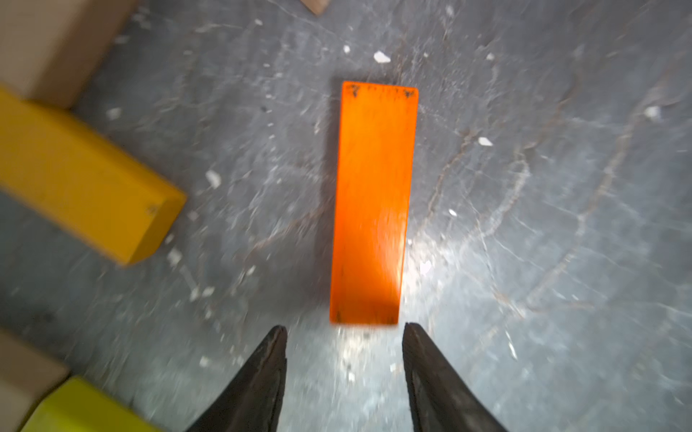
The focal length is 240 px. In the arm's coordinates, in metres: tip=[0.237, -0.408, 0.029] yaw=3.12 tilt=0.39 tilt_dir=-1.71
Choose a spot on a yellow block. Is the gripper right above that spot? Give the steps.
Yellow block: pixel (66, 171)
Going straight down, the gripper lands at: (343, 322)
Offset right in the image ≈ -0.095 m
Offset up in the image ≈ 0.062 m
Image right, in the arm's axes = (cos(yaw), sin(yaw)) = (cos(3.12), sin(3.12)) = (-1.000, 0.022)
Image up, in the arm's axes = (-sin(yaw), cos(yaw)) = (-0.022, -1.000)
Move = offset right * image right + offset up * image up = -0.095 * (-1.000, 0.022) + 0.062 * (-0.022, -1.000) = (0.094, -0.064) m
Goal = tip + move = (0.237, -0.408) + (0.094, -0.064) = (0.331, -0.472) m
Length of the move = sqrt(0.094^2 + (-0.064)^2) = 0.114 m
Lined up (within 0.02 m)? 0.114 >= 0.02, so no
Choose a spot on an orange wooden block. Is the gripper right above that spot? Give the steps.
Orange wooden block: pixel (378, 108)
Going straight down, the gripper lands at: (343, 322)
Offset right in the image ≈ 0.012 m
Offset up in the image ≈ 0.082 m
Image right, in the arm's axes = (cos(yaw), sin(yaw)) = (cos(3.12), sin(3.12)) = (-1.000, 0.022)
Image up, in the arm's axes = (-sin(yaw), cos(yaw)) = (-0.022, -1.000)
Move = offset right * image right + offset up * image up = 0.012 * (-1.000, 0.022) + 0.082 * (-0.022, -1.000) = (-0.014, -0.082) m
Goal = tip + move = (0.237, -0.408) + (-0.014, -0.082) = (0.223, -0.490) m
Length of the move = sqrt((-0.014)^2 + (-0.082)^2) = 0.083 m
Lined up (within 0.02 m)? 0.083 >= 0.02, so no
